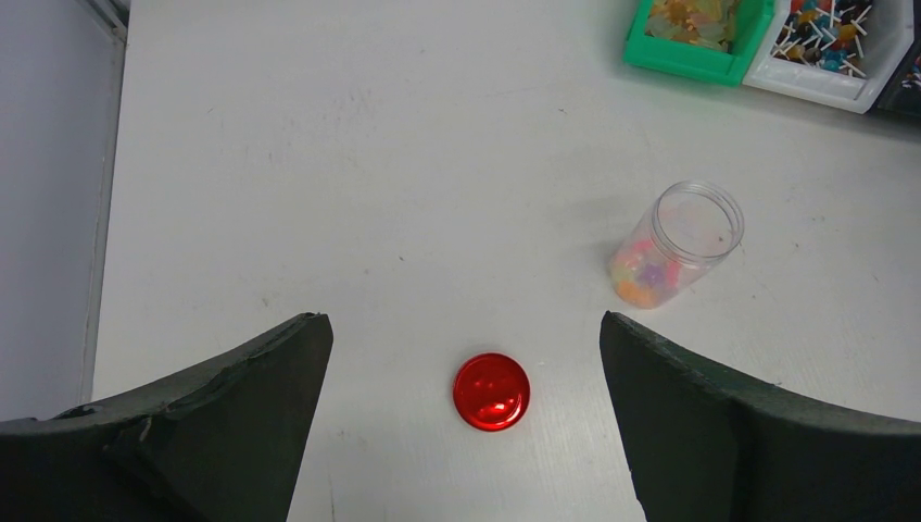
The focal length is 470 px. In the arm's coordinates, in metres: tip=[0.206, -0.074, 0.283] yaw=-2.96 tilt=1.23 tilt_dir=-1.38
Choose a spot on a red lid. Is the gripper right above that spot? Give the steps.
Red lid: at (490, 383)
Going straight down, the gripper lands at: (473, 395)
Offset right in the picture ≈ 0.013 m
Offset up in the picture ≈ 0.011 m
Picture right, in the arm's axes = (cos(yaw), sin(yaw)) = (cos(-2.96), sin(-2.96)) = (-0.984, -0.181)
Picture up, in the arm's axes = (-sin(yaw), cos(yaw)) = (0.181, -0.984)
Move = offset right × picture right + offset up × picture up = 0.013 × (-0.984, -0.181) + 0.011 × (0.181, -0.984) = (-0.011, -0.013) m
Target = tip + move = (0.206, -0.074) + (-0.011, -0.013) = (0.195, -0.087) m
Distance to move = √((-0.011)² + (-0.013)²) = 0.017 m
Lined up (within 0.02 m)? 0.017 < 0.02, so yes
